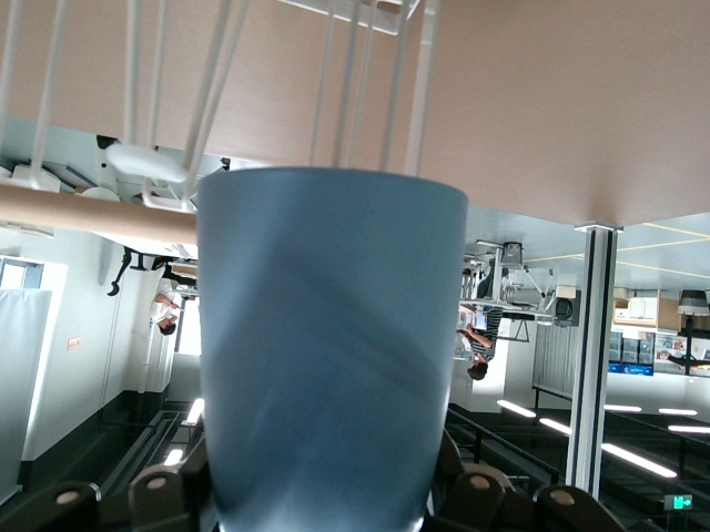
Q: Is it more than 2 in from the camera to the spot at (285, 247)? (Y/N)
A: Y
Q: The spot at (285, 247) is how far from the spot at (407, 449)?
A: 2 in
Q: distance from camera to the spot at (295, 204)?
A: 3 in
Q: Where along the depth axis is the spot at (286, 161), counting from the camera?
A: 23 in
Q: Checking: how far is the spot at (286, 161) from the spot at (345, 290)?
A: 21 in
